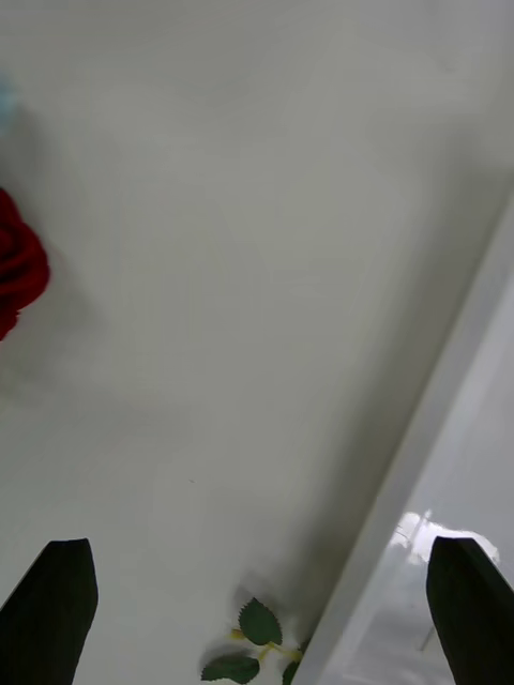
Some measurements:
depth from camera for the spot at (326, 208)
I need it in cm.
Roughly 19.2 cm.
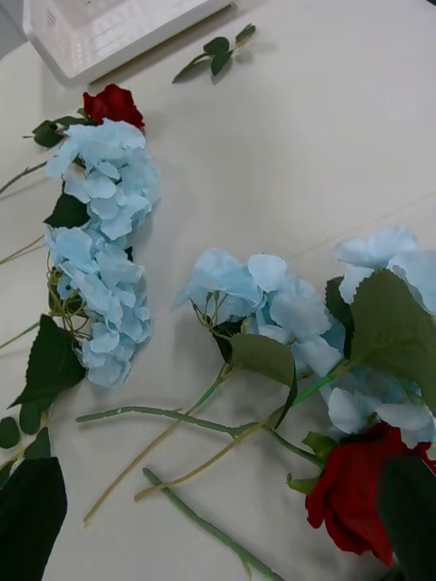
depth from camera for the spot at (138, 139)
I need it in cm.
Roughly 43.0 cm.
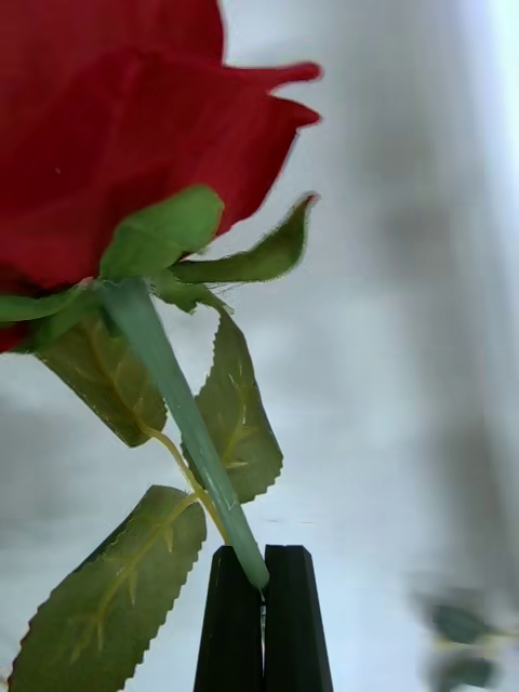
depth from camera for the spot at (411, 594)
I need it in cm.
Roughly 20.8 cm.
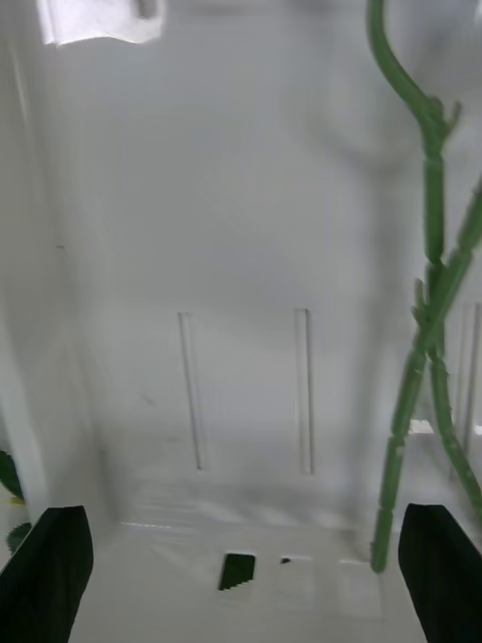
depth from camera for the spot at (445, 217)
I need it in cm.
Roughly 13.2 cm.
